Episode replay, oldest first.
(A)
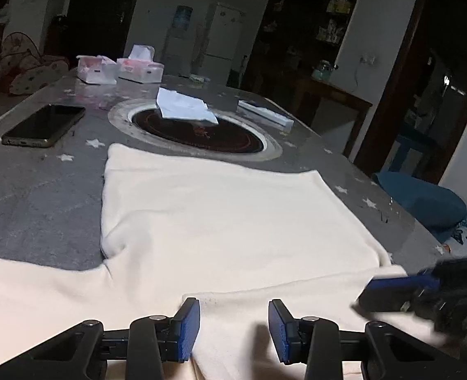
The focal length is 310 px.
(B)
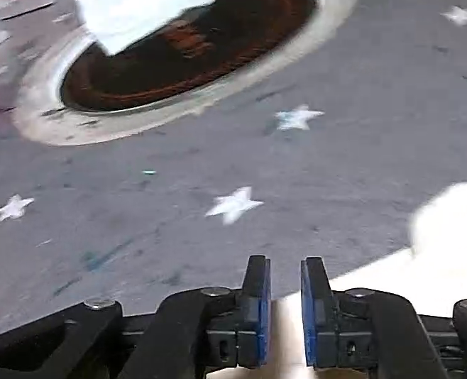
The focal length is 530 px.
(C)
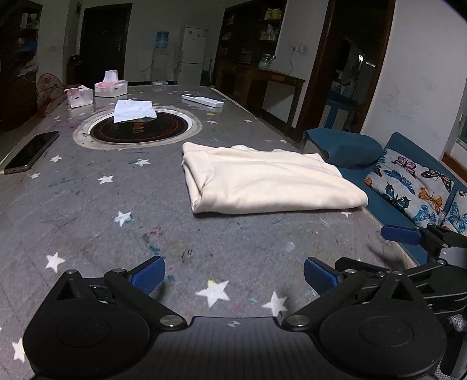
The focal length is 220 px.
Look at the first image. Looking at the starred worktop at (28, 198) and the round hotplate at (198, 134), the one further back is the round hotplate.
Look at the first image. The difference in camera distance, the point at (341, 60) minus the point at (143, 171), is two hundred fifty-two centimetres.
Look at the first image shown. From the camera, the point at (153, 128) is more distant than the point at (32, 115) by ten centimetres.
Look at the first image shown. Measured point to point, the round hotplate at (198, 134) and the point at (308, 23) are three hundred seventy-nine centimetres apart.
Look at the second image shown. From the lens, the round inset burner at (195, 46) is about forty-three centimetres away.
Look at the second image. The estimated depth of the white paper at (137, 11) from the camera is fifty-three centimetres.
